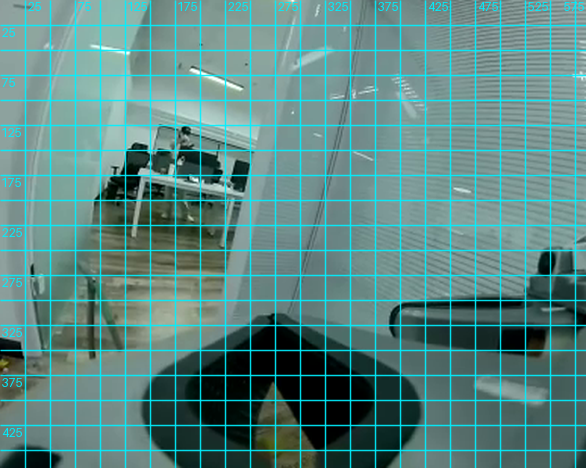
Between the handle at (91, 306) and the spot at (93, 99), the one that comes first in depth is the handle at (91, 306).
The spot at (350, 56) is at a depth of 112.0 centimetres.
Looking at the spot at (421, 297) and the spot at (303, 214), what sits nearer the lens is the spot at (421, 297).
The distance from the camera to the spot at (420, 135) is 88.5 centimetres.
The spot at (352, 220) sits 115.3 centimetres from the camera.
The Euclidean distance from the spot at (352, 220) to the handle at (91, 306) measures 109.3 centimetres.
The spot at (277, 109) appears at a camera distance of 96.0 centimetres.
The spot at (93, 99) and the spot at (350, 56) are 153.1 centimetres apart.
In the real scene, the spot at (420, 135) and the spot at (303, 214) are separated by 70.2 centimetres, point to point.
